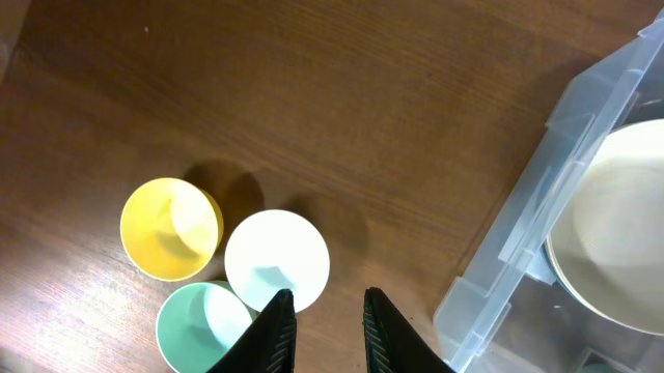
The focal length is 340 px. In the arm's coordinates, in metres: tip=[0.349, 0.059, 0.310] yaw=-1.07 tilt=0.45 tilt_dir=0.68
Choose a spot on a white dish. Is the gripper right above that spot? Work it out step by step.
White dish: at (277, 257)
Going straight down, the gripper lands at: (354, 211)
Offset right in the image ≈ -0.096 m
Offset up in the image ≈ -0.060 m
Image right, in the arm's axes = (cos(yaw), sin(yaw)) = (cos(-1.07), sin(-1.07)) = (0.480, -0.877)
Image up, in the arm's axes = (-sin(yaw), cos(yaw)) = (0.877, 0.480)
Move = offset right × image right + offset up × image up = -0.096 × (0.480, -0.877) + (-0.060) × (0.877, 0.480) = (-0.099, 0.055) m
Goal = tip + move = (0.349, 0.059) + (-0.099, 0.055) = (0.250, 0.114) m
Length of the move = √((-0.099)² + 0.055²) = 0.113 m
Lined up (within 0.02 m)? 0.113 ≥ 0.02, so no
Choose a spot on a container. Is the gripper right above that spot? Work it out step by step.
Container: at (513, 325)
Going straight down, the gripper lands at: (354, 211)
Offset right in the image ≈ 0.194 m
Offset up in the image ≈ -0.135 m
Image right, in the arm's axes = (cos(yaw), sin(yaw)) = (cos(-1.07), sin(-1.07)) = (0.480, -0.877)
Image up, in the arm's axes = (-sin(yaw), cos(yaw)) = (0.877, 0.480)
Move = offset right × image right + offset up × image up = 0.194 × (0.480, -0.877) + (-0.135) × (0.877, 0.480) = (-0.025, -0.235) m
Goal = tip + move = (0.349, 0.059) + (-0.025, -0.235) = (0.324, -0.176) m
Length of the move = √((-0.025)² + (-0.235)²) = 0.236 m
Lined up (within 0.02 m)? 0.236 ≥ 0.02, so no
